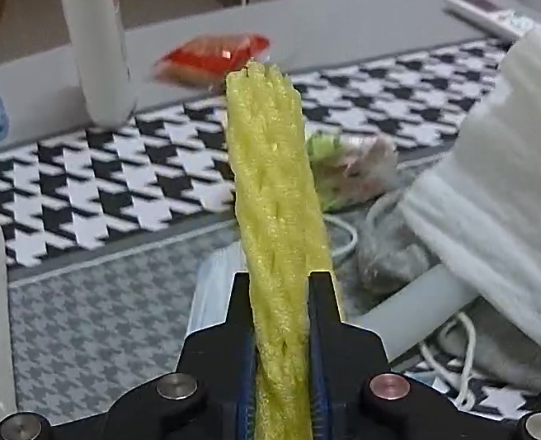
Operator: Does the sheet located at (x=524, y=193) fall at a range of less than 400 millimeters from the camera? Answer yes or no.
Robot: Yes
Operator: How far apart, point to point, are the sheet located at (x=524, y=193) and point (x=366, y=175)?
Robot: It comes to 93 millimeters.
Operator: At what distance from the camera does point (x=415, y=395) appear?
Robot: Roughly 81 millimeters from the viewpoint.
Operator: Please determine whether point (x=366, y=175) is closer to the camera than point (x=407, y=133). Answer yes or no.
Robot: Yes
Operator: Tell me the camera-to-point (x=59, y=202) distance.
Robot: About 284 millimeters.
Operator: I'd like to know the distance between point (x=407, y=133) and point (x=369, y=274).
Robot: Best guess: 128 millimeters.
